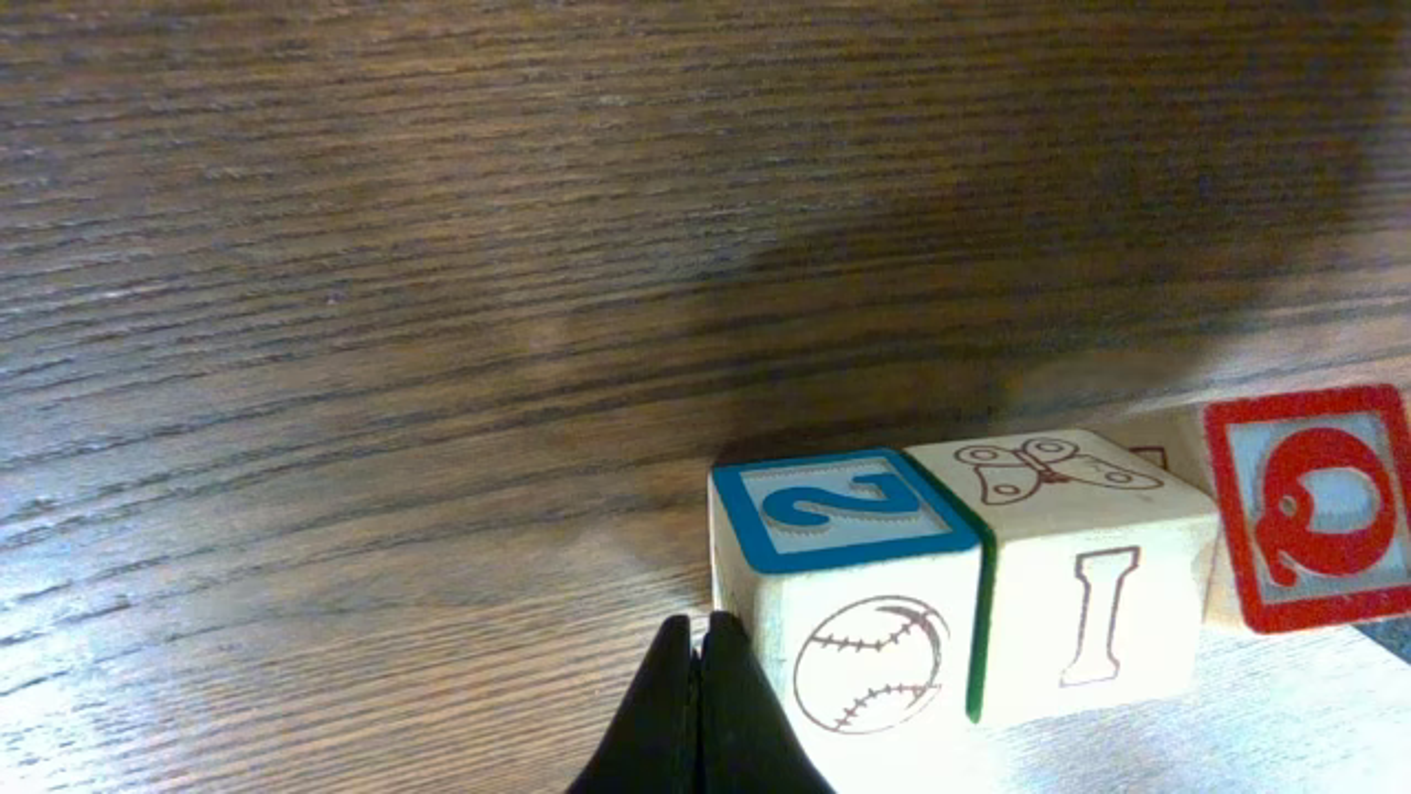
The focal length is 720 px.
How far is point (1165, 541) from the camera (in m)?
0.090
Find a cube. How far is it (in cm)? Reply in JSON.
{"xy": [1105, 528], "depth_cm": 8.9}
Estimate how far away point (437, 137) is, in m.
0.082
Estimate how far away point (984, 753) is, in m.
0.163
